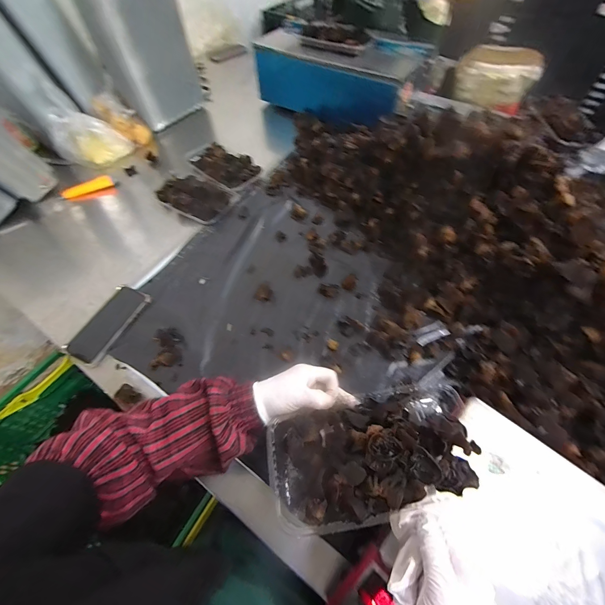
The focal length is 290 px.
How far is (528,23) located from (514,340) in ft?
7.446

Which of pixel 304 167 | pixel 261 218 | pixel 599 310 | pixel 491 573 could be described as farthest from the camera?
pixel 304 167

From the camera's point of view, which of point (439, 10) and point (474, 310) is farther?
point (439, 10)

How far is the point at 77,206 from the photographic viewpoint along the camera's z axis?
2.715 feet

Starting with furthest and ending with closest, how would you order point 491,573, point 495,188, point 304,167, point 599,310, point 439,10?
point 439,10
point 304,167
point 495,188
point 599,310
point 491,573

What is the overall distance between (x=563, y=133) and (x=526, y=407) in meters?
0.805

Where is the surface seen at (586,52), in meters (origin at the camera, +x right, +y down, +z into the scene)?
(1.607, -1.415, 1.655)

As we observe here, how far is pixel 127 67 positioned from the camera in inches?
32.65

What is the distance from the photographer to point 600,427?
0.437 metres

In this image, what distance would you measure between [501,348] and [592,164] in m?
0.708

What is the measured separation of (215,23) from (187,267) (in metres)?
1.323

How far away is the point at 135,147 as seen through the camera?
2.981 feet

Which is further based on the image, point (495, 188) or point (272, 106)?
point (272, 106)

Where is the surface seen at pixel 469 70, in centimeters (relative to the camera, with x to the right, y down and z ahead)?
(96.3, -133.7, 168.8)

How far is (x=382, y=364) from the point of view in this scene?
0.521 m

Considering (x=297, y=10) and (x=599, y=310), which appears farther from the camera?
(x=297, y=10)

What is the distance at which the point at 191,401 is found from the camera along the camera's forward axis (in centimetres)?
36.2

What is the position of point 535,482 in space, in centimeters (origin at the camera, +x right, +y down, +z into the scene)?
(28.4, 21.9, 35.5)

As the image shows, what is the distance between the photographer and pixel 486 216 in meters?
0.545

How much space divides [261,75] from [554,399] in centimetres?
118.3

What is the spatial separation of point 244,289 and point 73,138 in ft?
2.328

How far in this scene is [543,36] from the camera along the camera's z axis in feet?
5.599

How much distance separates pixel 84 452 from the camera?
1.012 ft
